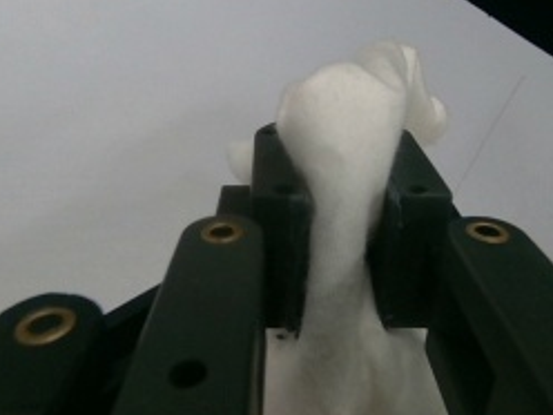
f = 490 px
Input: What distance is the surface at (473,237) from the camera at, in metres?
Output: 0.078
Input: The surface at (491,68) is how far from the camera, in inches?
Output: 14.2
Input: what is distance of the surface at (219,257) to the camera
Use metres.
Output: 0.075
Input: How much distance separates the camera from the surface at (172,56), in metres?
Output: 0.262
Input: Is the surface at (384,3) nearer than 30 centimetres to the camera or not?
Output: no
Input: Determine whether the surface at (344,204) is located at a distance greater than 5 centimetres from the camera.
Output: yes
